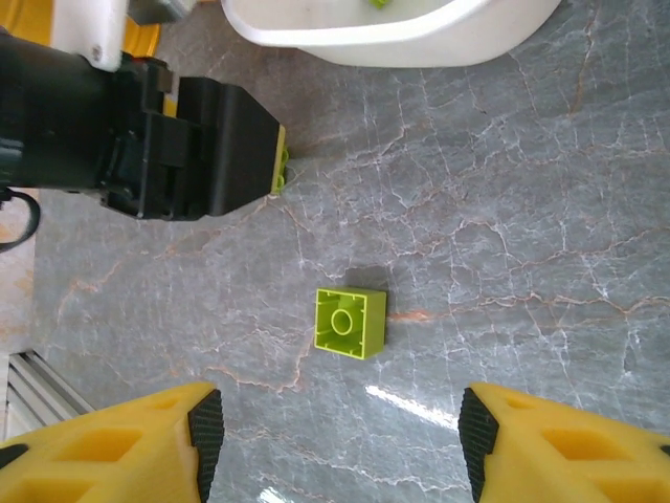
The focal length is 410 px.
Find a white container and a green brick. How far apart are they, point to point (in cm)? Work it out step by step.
White container: at (410, 34), depth ~ 13.7 cm
Green brick: at (350, 327), depth ~ 21.1 cm
Gap in the image plane ~ 11.4 cm
Depth gap = 21.1 - 13.7 = 7.4 cm
Straight-line distance = sqrt(gap in the image plane**2 + depth gap**2) = sqrt(11.4**2 + 7.4**2) = 13.6 cm
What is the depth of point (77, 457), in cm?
6.6
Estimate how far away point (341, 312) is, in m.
0.212
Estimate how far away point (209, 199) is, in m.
0.187
